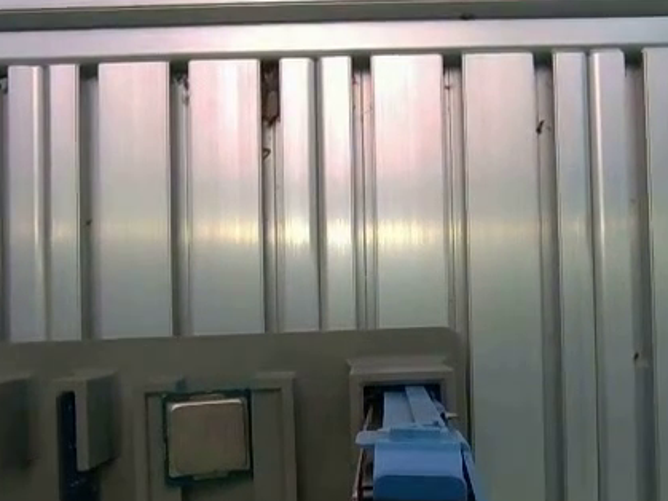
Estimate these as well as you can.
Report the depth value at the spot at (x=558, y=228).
about 27.2 cm
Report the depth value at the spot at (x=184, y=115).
about 29.0 cm
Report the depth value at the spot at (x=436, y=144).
about 27.8 cm
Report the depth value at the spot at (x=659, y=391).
about 26.1 cm
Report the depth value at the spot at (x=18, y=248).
about 28.5 cm
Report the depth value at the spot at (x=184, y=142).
about 28.8 cm
